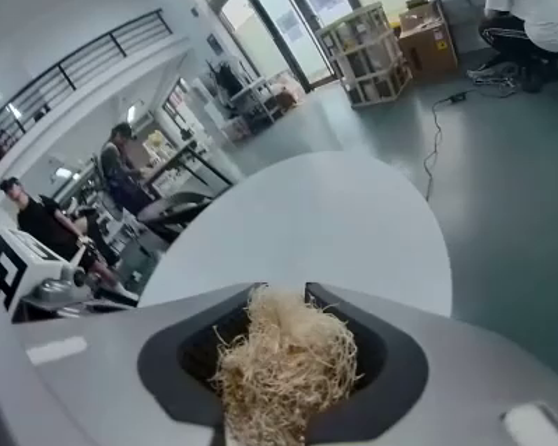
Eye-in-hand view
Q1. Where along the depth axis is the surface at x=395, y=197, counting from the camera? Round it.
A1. 0.2 metres

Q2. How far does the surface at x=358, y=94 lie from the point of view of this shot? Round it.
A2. 1.9 metres

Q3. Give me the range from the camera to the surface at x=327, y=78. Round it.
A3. 3.3 metres

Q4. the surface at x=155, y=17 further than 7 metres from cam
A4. nope

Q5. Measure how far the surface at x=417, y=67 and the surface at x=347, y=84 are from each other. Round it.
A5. 0.8 metres

